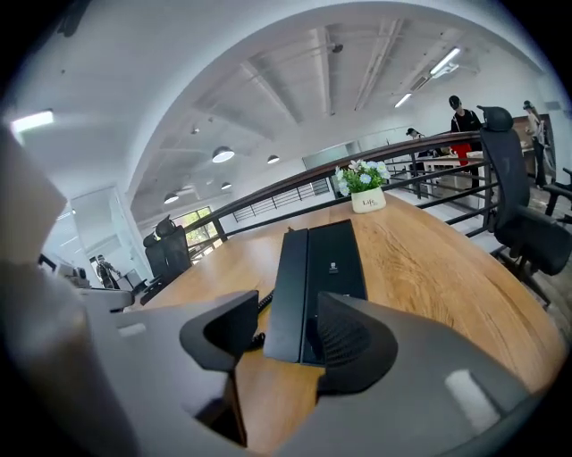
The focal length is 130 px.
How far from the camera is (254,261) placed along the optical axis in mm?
432

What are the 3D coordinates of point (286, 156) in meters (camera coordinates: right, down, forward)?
(-0.089, -3.389, 6.130)

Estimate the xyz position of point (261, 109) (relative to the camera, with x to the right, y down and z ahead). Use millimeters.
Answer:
(-805, -3510, 3255)

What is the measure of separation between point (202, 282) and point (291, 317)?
0.41m

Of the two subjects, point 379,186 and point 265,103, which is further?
point 265,103

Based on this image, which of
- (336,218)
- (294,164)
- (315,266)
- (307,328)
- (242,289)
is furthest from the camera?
(294,164)

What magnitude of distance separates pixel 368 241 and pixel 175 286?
0.72 metres

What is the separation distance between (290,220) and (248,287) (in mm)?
490

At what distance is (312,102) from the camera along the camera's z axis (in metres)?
3.75

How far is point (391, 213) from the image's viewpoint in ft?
1.21

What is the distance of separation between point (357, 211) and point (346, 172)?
0.15 m

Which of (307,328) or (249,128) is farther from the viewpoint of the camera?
(249,128)

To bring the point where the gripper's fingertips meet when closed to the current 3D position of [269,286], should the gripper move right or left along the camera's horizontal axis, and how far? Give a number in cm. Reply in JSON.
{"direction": "left", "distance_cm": 3.5}

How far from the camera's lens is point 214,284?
37.1 centimetres

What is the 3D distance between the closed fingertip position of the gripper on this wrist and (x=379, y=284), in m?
0.17

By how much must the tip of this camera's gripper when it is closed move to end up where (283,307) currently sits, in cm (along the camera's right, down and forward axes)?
(0.1, 4.9, 4.7)

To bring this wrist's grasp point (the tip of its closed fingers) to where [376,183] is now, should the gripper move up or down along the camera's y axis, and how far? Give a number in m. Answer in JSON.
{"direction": "up", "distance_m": 0.197}

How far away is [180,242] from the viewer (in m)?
1.09

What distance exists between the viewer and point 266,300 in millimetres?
236

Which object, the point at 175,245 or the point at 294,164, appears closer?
the point at 175,245

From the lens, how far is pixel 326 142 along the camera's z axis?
5367 millimetres

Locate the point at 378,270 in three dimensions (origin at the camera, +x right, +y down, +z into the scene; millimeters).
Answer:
(161, 78, 208)

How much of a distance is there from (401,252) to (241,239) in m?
0.73

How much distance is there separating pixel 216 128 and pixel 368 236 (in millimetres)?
4397

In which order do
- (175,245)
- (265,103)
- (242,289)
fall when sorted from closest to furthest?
1. (242,289)
2. (175,245)
3. (265,103)

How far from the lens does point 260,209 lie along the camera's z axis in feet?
22.85

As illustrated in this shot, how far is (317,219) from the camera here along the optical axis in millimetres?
595
